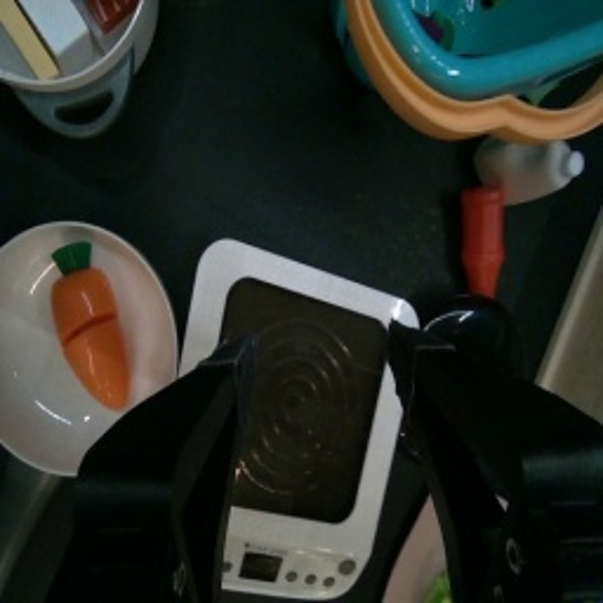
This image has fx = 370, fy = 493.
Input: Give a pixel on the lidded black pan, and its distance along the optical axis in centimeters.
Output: I don't see a lidded black pan.
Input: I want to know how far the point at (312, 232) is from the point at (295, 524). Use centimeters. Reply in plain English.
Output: Taking depth into account, the point at (312, 232) and the point at (295, 524) are 16.0 cm apart.
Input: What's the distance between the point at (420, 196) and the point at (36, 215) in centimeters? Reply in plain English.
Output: Between the point at (420, 196) and the point at (36, 215), the distance is 27.3 cm.
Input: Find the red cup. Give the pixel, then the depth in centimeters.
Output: The camera can't see the red cup from here.
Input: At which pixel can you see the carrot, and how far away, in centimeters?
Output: (95, 326), 22.6 cm
